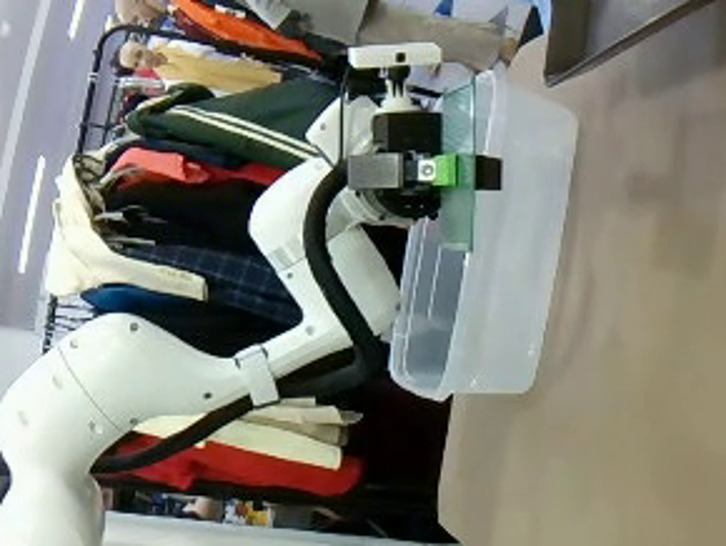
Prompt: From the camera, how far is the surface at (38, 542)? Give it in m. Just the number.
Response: 0.757

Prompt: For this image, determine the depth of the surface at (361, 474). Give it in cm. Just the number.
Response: 197.9

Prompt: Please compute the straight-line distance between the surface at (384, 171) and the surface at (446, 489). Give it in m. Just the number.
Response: 0.480

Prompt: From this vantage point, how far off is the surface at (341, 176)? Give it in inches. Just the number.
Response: 31.0

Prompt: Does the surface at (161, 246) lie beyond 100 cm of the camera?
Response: Yes

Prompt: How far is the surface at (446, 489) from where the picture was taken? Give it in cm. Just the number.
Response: 107.7

